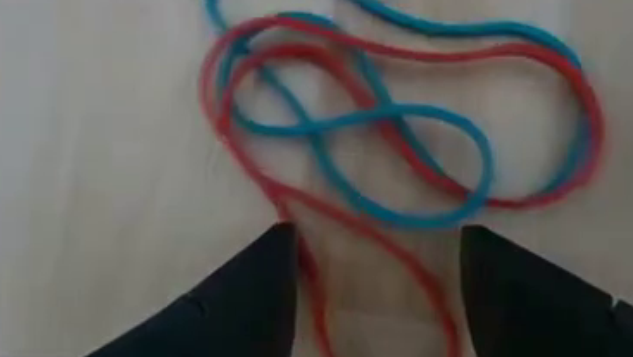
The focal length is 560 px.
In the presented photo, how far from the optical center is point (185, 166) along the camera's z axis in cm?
11.1

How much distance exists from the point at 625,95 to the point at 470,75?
3.0 centimetres

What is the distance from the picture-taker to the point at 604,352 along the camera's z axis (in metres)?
0.062

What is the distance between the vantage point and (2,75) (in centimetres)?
11.3

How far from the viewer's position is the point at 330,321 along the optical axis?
10.7cm

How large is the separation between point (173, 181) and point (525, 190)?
0.224 feet

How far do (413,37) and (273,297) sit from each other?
0.060 metres

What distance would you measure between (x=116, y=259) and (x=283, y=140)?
40 millimetres

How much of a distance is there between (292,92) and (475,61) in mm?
37

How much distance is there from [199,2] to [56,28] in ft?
0.100

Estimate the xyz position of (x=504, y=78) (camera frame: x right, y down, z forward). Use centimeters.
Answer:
(3.7, -2.0, 10.9)

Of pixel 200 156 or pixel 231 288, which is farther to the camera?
pixel 200 156

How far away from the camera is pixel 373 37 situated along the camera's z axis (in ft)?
0.363

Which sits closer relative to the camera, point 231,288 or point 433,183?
point 231,288

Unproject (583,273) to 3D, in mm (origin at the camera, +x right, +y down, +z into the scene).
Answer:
(50, 18, 106)

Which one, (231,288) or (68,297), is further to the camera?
(68,297)

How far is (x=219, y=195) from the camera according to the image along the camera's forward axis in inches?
4.33

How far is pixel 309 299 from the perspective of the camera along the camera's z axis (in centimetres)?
10.8

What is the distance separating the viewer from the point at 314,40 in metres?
0.110

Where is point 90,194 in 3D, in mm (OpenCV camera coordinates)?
(-45, 3, 111)

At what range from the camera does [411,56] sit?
10.9 cm
